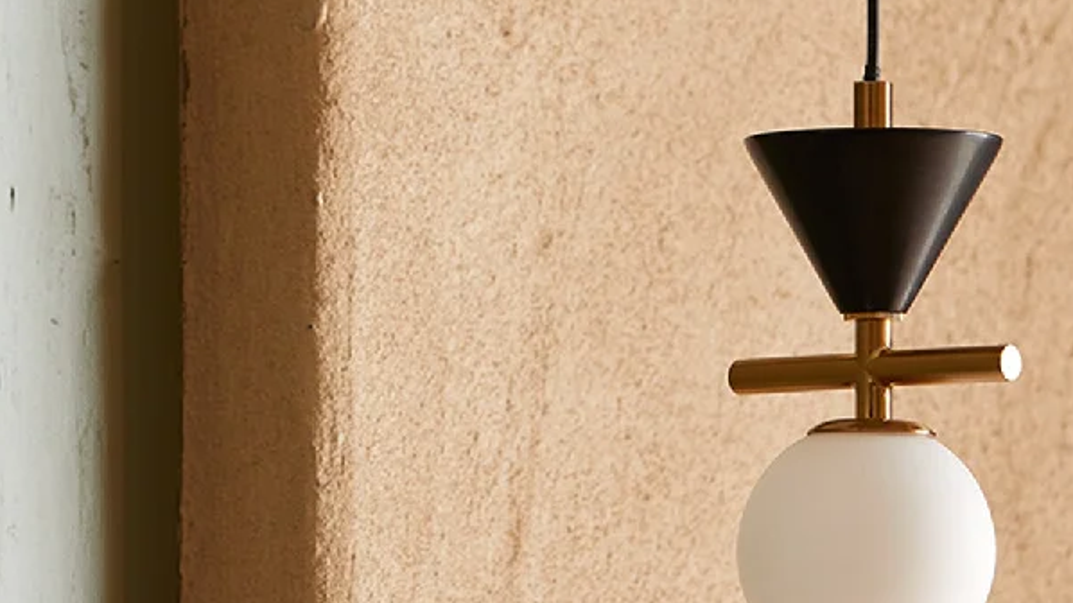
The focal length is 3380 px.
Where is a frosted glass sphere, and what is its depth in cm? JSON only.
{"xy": [867, 553], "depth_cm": 155.4}
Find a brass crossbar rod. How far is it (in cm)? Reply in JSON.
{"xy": [876, 370], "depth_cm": 163.1}
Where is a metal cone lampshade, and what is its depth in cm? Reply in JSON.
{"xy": [872, 203], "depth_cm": 157.8}
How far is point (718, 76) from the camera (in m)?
1.990
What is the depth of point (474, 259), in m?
1.897
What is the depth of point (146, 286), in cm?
195.4
